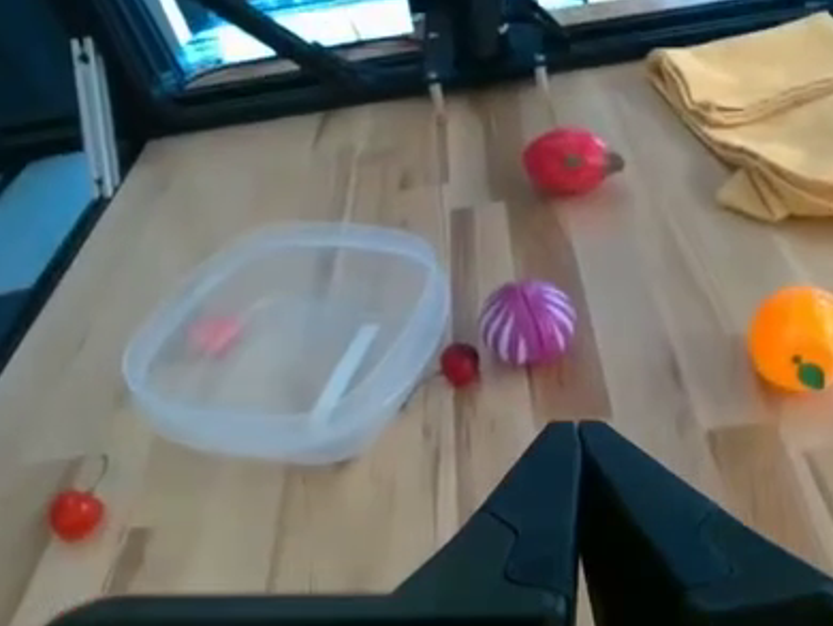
Operator: Suppose this picture is shown in a mirrored, selfie-style preview. Does the red fruit at x=569, y=157 appear on the right or left side of the orange fruit at x=799, y=338?
Robot: right
Operator: If objects were handed over in order from the top of the image to the bottom, which of the magenta striped fruit at x=530, y=310 or the red fruit at x=569, y=157 would be handed over first?
Robot: the red fruit
Operator: If a vertical line swept across the image from left to right, which would it hit last: the orange fruit at x=799, y=338 or the magenta striped fruit at x=530, y=310?
Robot: the orange fruit
